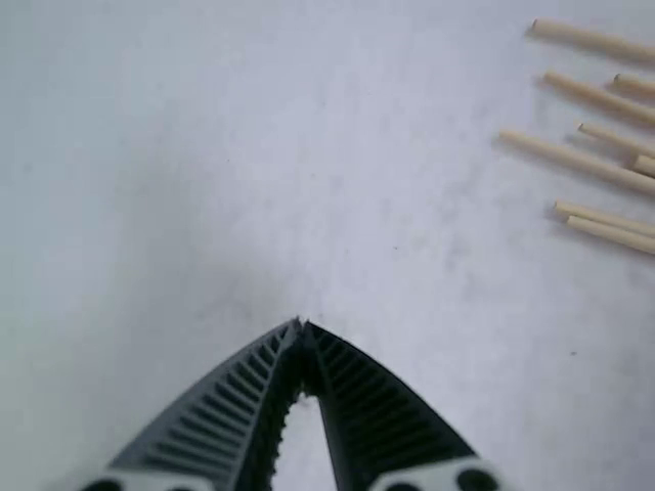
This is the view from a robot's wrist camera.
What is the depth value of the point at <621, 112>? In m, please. Depth: 0.17 m.
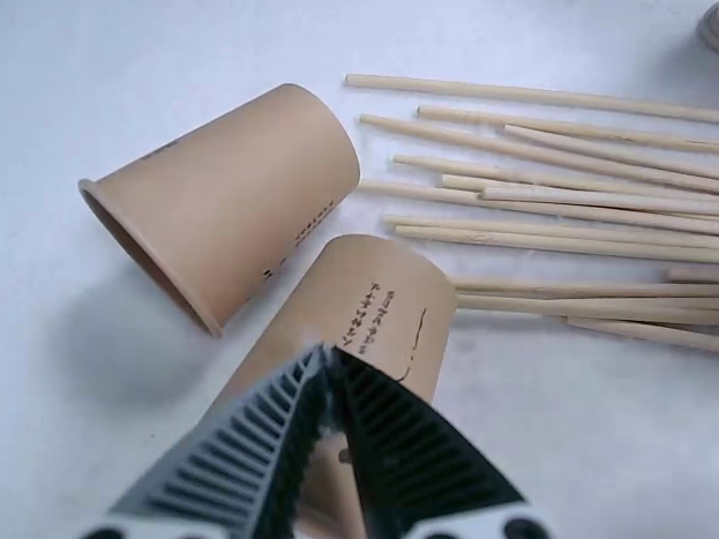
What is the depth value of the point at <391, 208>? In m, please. Depth: 0.21 m.
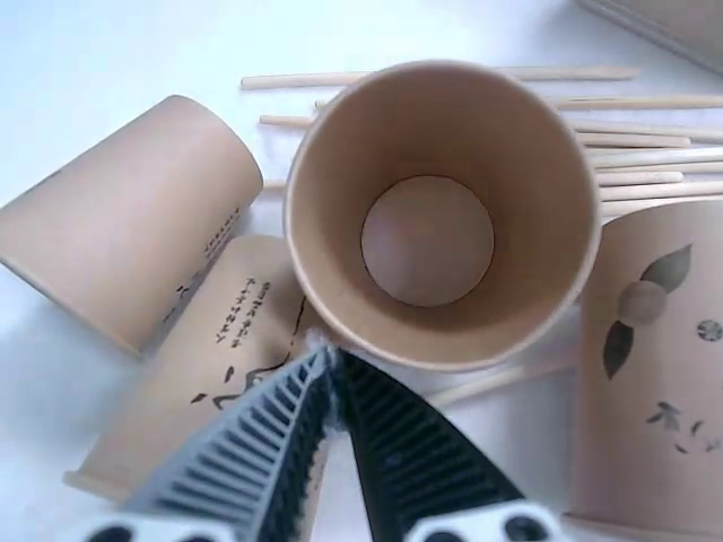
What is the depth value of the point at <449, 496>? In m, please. Depth: 0.09 m.
